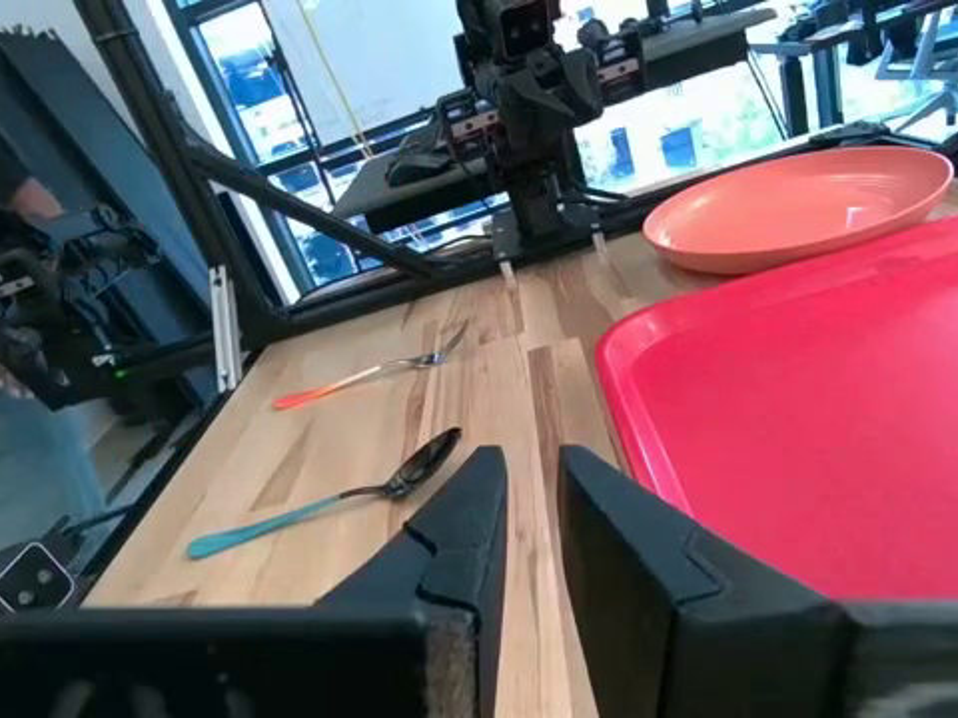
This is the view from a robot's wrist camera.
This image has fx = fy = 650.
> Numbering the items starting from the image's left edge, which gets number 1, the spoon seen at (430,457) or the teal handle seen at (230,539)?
The teal handle
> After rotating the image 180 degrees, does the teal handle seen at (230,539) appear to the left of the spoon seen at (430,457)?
No
